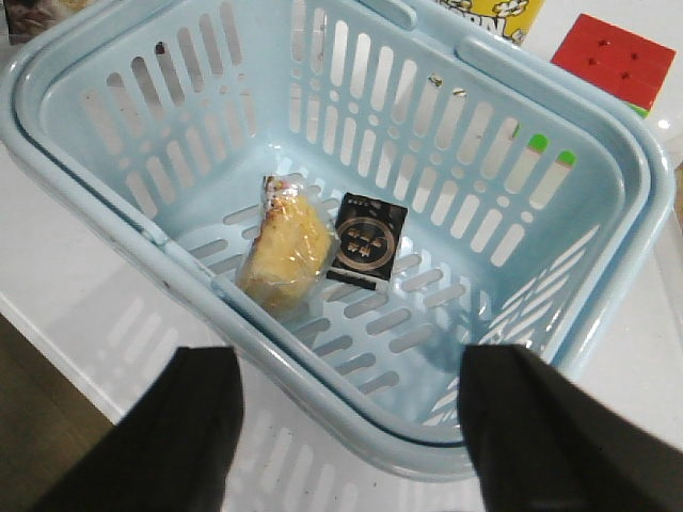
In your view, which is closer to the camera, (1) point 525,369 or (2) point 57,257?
(1) point 525,369

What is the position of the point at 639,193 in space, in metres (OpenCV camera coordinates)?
(0.148, -0.025, 0.261)

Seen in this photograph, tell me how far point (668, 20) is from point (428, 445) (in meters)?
0.654

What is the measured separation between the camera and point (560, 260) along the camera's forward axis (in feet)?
1.037

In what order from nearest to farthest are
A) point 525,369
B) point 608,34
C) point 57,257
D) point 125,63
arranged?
point 525,369
point 125,63
point 57,257
point 608,34

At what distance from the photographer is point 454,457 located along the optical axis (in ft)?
0.639

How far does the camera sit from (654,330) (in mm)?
425

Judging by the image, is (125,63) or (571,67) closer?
(125,63)

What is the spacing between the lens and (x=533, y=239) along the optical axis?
1.191 ft

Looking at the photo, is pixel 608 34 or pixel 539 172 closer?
pixel 539 172

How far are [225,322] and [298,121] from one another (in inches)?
10.97

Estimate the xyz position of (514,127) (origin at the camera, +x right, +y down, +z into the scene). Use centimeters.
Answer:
(11.0, -7.2, 32.9)

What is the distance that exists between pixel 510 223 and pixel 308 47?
194 millimetres

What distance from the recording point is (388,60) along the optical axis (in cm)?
39.0

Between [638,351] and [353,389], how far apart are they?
0.311 meters

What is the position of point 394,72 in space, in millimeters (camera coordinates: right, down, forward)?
(37, -114, 351)

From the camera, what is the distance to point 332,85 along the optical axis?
400 millimetres

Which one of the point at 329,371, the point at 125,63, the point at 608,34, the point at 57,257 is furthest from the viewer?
the point at 608,34

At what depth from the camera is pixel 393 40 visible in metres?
0.336

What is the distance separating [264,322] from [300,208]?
151mm

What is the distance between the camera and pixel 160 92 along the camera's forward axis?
1.156ft

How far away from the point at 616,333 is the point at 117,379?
0.384m

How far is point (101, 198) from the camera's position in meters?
0.243
